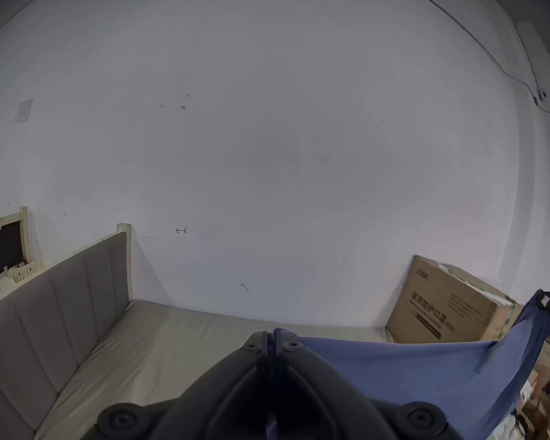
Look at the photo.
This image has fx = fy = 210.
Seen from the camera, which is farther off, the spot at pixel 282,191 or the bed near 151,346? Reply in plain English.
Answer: Of the spot at pixel 282,191 and the bed near 151,346, the one sitting further away is the spot at pixel 282,191.
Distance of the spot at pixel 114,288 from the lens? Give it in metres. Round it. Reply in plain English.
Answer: The z-distance from the camera to the spot at pixel 114,288 is 0.70 m.
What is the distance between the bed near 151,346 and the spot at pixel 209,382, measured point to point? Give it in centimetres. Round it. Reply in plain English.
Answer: The bed near 151,346 and the spot at pixel 209,382 are 84 cm apart.
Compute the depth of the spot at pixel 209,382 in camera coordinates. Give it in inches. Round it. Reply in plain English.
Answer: The depth of the spot at pixel 209,382 is 2 in.
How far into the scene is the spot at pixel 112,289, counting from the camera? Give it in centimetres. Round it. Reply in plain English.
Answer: In this image, the depth of the spot at pixel 112,289 is roughly 68 cm.
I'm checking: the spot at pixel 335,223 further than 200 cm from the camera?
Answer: no
